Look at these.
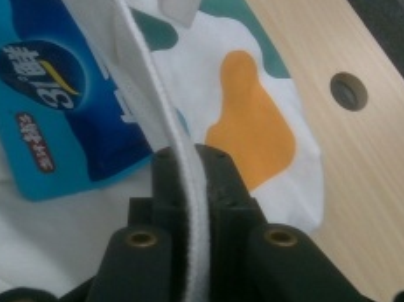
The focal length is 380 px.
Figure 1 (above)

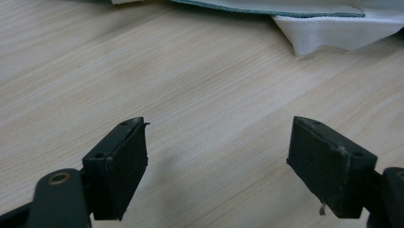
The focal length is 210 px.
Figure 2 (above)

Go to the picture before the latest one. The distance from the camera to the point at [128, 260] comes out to 6 cm.
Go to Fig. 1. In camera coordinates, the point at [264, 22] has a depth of 46 cm.
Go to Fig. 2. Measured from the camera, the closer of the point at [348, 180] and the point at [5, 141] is the point at [348, 180].
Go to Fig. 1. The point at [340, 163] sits 43 cm from the camera.
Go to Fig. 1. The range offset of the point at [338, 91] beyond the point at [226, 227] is 39 cm.
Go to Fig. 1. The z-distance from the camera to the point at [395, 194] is 45 cm.
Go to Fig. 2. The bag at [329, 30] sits 18 cm from the camera.
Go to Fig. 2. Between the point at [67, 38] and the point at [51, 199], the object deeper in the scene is the point at [67, 38].
